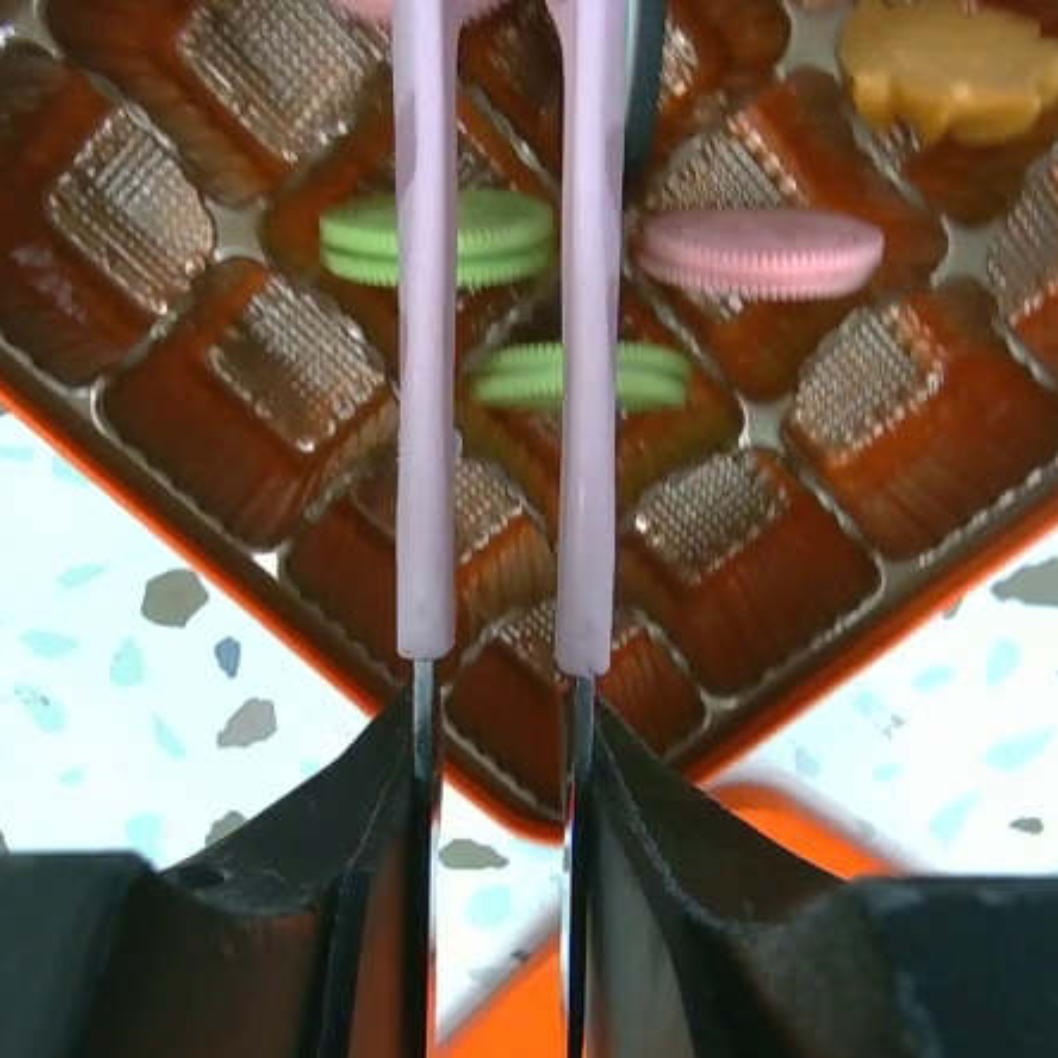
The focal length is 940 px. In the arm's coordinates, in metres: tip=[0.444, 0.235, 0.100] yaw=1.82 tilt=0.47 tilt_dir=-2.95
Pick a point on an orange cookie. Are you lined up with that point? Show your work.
Orange cookie: at (954, 70)
Where the gripper would land: (494, 535)
Error right in the picture: about 0.075 m
Error up in the picture: about 0.093 m
Picture right, in the arm's axes = (cos(yaw), sin(yaw)) = (cos(1.82), sin(1.82)) = (-0.247, 0.969)
Picture up, in the arm's axes = (-sin(yaw), cos(yaw)) = (-0.969, -0.247)
Move = error right * picture right + error up * picture up = 0.075 * (-0.247, 0.969) + 0.093 * (-0.969, -0.247) = (-0.109, 0.050) m
New position = tip + move = (0.444, 0.235) + (-0.109, 0.050) = (0.335, 0.285) m
Distance to move = sqrt((-0.109)^2 + 0.050^2) = 0.120 m
Lined up (within 0.02 m)? 0.120 >= 0.02, so no
